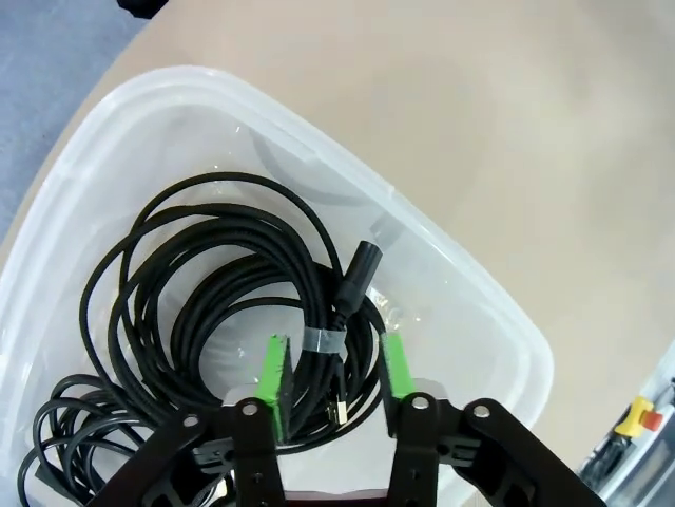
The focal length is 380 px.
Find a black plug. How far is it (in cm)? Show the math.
Pixel: (359, 270)
Edges: (338, 320), (373, 244)
Size in the image = sqrt((373 - 338)**2 + (320 - 244)**2) = 84 px
Real size ~ 4.1 cm
Depth = focal length * real size / size in the image = 380 * 4.1 / 84 = 18.5 cm
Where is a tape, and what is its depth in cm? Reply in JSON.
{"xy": [324, 340], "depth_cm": 17.9}
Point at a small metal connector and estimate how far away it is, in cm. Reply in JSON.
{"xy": [340, 407], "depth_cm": 20.5}
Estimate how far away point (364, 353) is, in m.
0.210
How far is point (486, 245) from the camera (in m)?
0.254
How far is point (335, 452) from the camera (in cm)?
27.2
